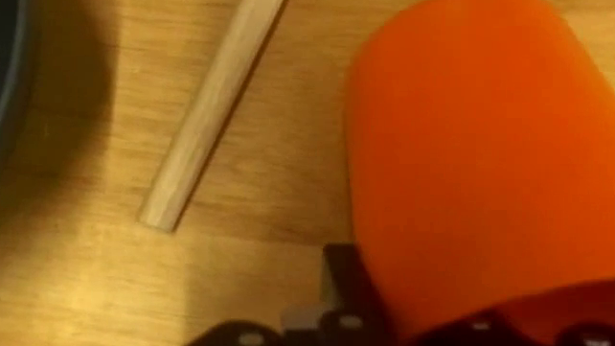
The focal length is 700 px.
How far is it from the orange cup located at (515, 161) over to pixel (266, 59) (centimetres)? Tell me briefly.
Measured point to point, the orange cup located at (515, 161) and pixel (266, 59) are 9.6 centimetres apart.
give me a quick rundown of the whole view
A big orange cup-shaped object fills the right side, with dark gripper parts along the bottom edge. A thin wooden stick lies on the surface, and the edge of a dark rounded object shows at the left. The image is a bit blurry.
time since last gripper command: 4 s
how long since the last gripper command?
4 s
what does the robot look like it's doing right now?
It looks like it's handling an orange cup over a wooden surface.
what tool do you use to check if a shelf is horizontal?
A spirit level
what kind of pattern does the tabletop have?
Wood grain
